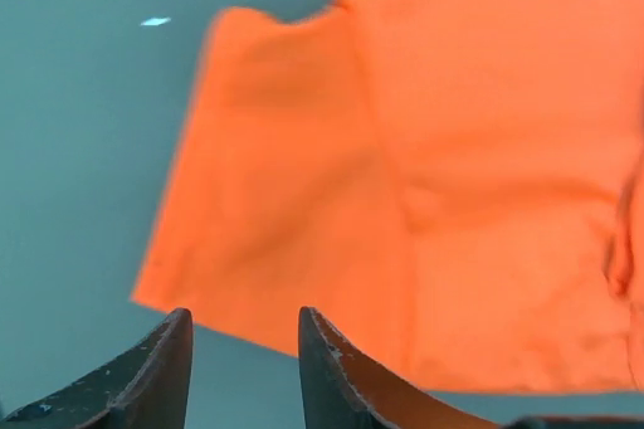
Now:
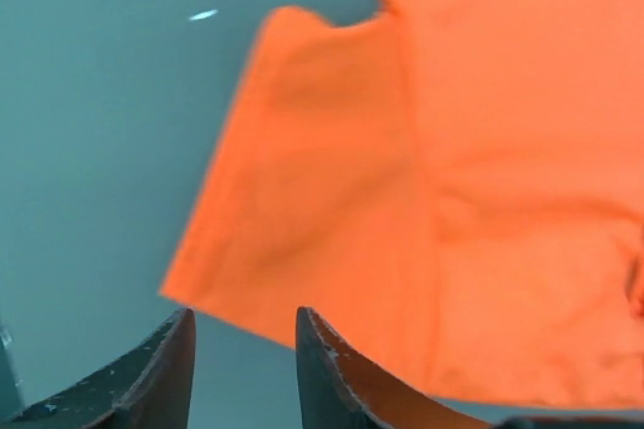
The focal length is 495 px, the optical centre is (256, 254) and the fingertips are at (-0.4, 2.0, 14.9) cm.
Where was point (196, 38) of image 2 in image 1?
[150, 44]
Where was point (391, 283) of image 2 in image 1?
[364, 277]
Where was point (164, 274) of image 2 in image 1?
[134, 281]
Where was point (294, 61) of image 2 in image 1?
[247, 60]
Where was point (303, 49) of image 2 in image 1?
[254, 48]
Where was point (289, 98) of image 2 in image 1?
[246, 98]
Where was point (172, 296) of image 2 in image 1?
[144, 302]
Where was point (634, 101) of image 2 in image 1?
[599, 80]
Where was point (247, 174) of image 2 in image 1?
[210, 176]
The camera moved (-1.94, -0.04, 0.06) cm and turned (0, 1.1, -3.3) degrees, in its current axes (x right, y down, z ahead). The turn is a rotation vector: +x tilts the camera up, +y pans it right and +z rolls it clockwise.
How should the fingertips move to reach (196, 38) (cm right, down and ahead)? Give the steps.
Same point in image 1: (150, 44)
Lens distortion: small
Corrected for the turn = (150, 44) rotated by (0, -1.1, 3.3) degrees = (152, 37)
Shift in x = 152 - 196 = -44 px
Pixels from centre = 152 - 256 = -104 px
Depth = (focal length * move right - pixels from centre * move ahead) / shift = (495 * (-1.94) - (-104) * 0.06) / (-44) = (-960.3 - (-6.24)) / (-44) = -954.06 / (-44) = 21.7 cm
Right of the camera = (x - centre x) * depth / focal length = (196 - 256) * 21.7 / 495 = -2.6 cm
Down from the camera = (y - centre y) * depth / focal length = (38 - 254) * 21.7 / 495 = -9.5 cm
From the fingertips = (right, down, depth) - fingertips = (-2.6, -9.5, 21.7) - (-0.4, 2.0, 14.9) = (-2.2, -11.5, 6.8) cm
Would the fingertips close on that exact spot? no
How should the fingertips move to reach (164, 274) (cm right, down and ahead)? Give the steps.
Same point in image 1: (134, 281)
Lens distortion: small
Corrected for the turn = (134, 281) rotated by (0, -1.1, 3.3) degrees = (123, 274)
Shift in x = 123 - 164 = -41 px
Pixels from centre = 123 - 256 = -133 px
Depth = (focal length * move right - pixels from centre * move ahead) / shift = (495 * (-1.94) - (-133) * 0.06) / (-41) = (-960.3 - (-7.98)) / (-41) = -952.32 / (-41) = 23.2 cm
Right of the camera = (x - centre x) * depth / focal length = (164 - 256) * 23.2 / 495 = -4.3 cm
Down from the camera = (y - centre y) * depth / focal length = (274 - 254) * 23.2 / 495 = 0.9 cm
From the fingertips = (right, down, depth) - fingertips = (-4.3, 0.9, 23.2) - (-0.4, 2.0, 14.9) = (-3.9, -1.1, 8.3) cm
Would the fingertips close on that exact spot? no
